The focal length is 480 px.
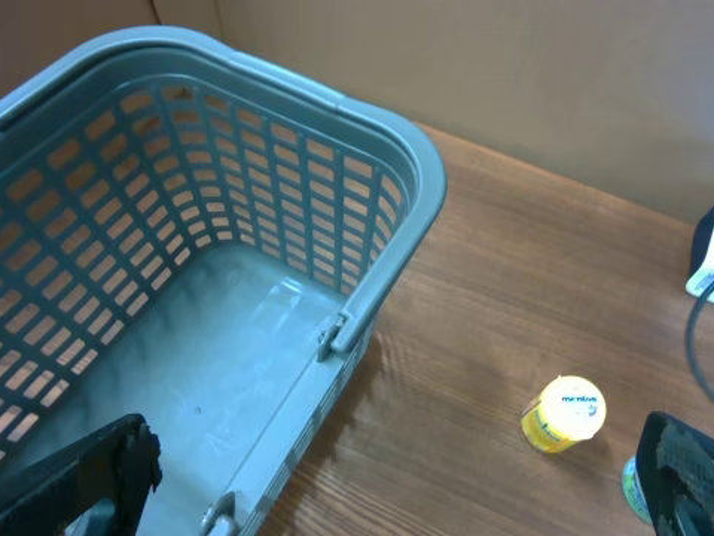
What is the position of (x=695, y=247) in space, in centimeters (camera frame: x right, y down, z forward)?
(44.2, -2.6, 59.1)

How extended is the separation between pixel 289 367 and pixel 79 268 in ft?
0.701

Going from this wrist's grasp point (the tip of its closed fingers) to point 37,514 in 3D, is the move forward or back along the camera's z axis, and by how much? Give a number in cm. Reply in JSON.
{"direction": "back", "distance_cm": 2.5}

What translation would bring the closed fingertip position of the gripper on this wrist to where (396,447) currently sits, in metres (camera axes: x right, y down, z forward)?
(0.034, 0.151, 0.401)

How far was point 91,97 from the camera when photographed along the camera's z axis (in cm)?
38.9

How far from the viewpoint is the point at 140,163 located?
0.451 metres

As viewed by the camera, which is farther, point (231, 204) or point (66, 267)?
point (231, 204)

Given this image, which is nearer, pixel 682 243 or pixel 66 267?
pixel 66 267

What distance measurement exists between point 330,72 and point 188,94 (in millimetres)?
388

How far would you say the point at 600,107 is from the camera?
595 mm

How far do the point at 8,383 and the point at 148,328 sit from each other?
12.6cm

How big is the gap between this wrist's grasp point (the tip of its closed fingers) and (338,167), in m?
0.319

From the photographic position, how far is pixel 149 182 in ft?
1.544

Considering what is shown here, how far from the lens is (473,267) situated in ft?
2.001

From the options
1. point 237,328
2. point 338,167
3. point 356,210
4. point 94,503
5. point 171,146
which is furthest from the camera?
point 237,328

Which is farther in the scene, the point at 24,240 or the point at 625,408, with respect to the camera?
the point at 625,408

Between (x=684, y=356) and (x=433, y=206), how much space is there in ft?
1.435

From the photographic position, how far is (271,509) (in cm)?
46.8

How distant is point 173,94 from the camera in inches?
17.20

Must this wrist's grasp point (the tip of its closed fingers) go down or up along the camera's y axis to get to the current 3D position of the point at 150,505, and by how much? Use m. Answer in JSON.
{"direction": "down", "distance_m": 0.180}

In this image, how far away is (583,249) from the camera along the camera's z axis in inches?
24.42

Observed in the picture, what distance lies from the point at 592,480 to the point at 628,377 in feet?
0.419

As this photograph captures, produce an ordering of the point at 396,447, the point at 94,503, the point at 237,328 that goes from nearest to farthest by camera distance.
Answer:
the point at 94,503, the point at 396,447, the point at 237,328

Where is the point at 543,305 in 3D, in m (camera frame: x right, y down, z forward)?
(0.230, 0.047, 0.577)

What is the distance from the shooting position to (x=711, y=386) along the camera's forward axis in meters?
0.518

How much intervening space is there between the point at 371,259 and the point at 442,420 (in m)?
0.194

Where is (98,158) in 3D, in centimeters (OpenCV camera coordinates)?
(-21.1, -9.0, 41.4)
